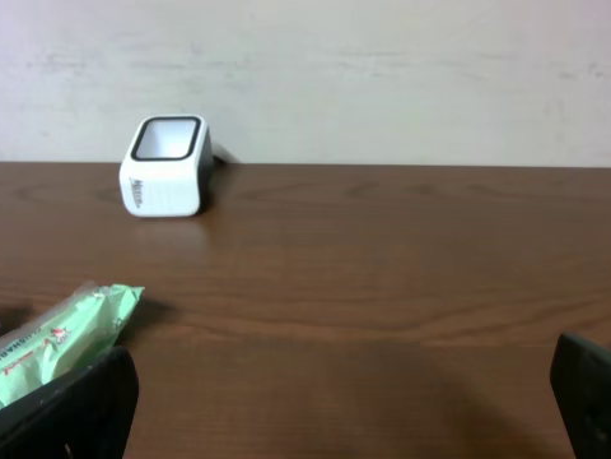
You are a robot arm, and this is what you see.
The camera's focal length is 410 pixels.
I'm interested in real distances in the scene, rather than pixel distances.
[request] Distance, the point at (77,344) to the point at (516,36)?
[reply] Roughly 57.0 cm.
[request] Please estimate how far the point at (183,61) lies from the point at (330,148).
[reply] My estimate is 22.8 cm.
[request] I need the actual distance from the point at (13,288) to the point at (364,133), not the on-screen one.
[reply] roughly 44.3 cm
